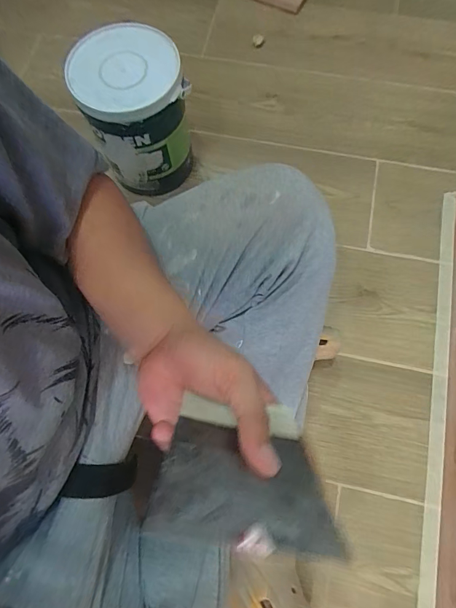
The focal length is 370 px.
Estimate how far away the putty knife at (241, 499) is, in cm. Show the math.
Edges: (143, 524), (349, 553)
Real span parallel to the image plane ≈ 12.4 cm
Span in pixels = √((349 - 143)² + (553 - 524)²) = 208 px
Depth = focal length × real span / span in pixels = 370 × 12.4 / 208 = 22.1 cm
